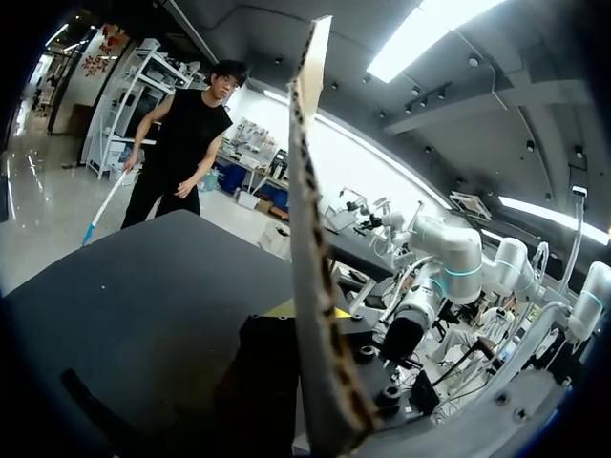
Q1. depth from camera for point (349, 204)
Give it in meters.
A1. 2.16

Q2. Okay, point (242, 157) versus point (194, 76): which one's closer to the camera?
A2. point (194, 76)

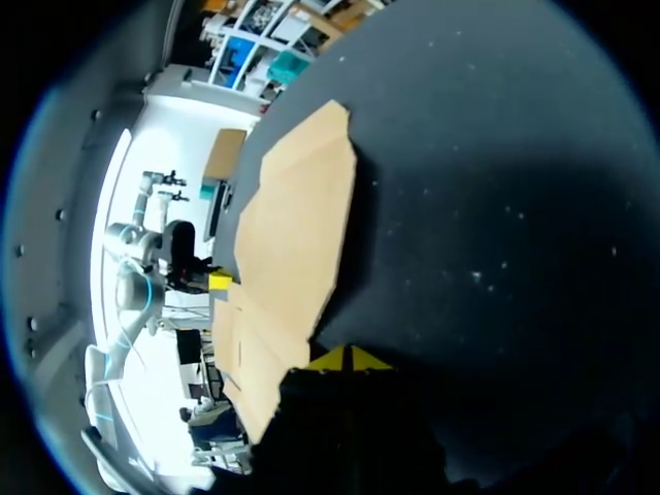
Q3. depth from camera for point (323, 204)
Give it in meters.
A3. 0.14

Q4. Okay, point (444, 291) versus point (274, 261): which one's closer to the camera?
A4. point (444, 291)

